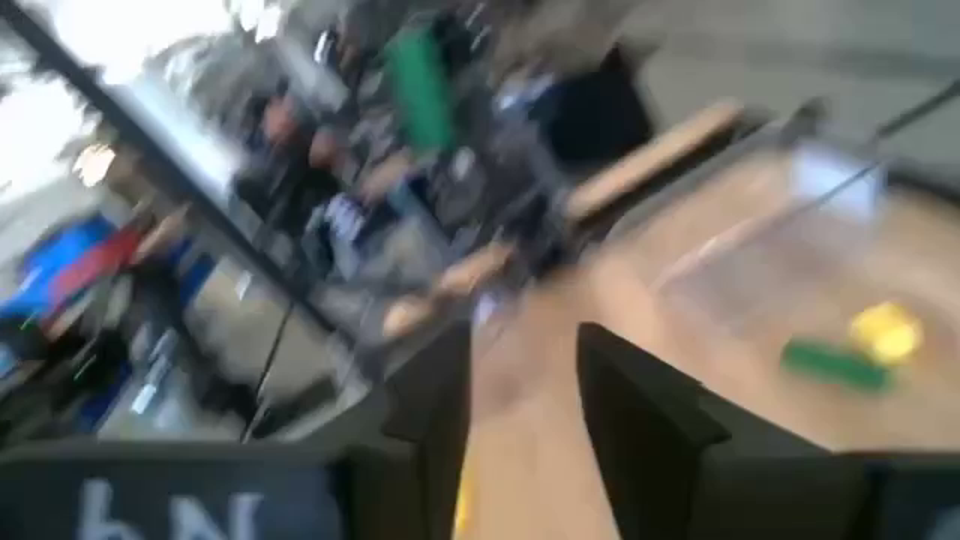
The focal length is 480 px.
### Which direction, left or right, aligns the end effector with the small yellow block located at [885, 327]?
right

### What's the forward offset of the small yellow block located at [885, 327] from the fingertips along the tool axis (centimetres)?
25.0 centimetres

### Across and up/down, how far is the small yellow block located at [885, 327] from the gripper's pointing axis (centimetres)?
32.3 centimetres right, 12.9 centimetres down

